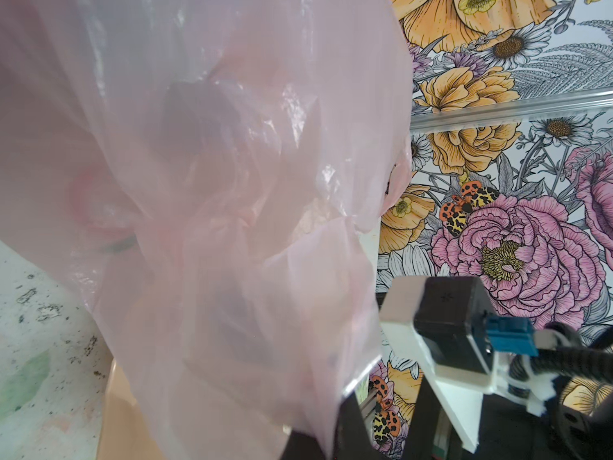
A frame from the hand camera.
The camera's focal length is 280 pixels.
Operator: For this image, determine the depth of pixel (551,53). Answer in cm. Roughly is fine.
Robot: Around 51 cm.
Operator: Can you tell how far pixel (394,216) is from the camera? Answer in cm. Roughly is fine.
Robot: Around 83 cm.
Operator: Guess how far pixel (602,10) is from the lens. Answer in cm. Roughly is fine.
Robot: Around 41 cm.
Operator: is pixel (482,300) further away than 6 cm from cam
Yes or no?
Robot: Yes.
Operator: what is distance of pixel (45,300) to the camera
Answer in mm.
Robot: Around 200 mm.
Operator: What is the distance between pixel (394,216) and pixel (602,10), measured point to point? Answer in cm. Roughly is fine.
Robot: Around 57 cm.
